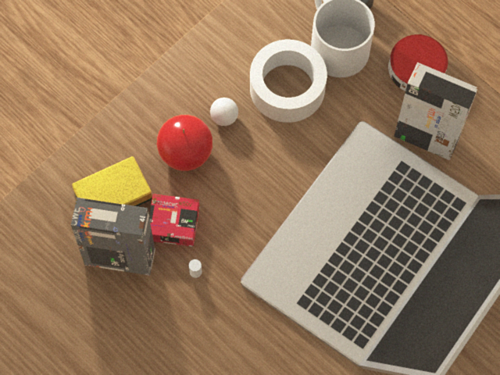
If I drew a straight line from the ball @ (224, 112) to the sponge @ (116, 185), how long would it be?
Approx. 0.19 m
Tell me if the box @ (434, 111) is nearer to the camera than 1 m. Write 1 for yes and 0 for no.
0
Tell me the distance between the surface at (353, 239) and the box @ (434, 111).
Approx. 0.22 m
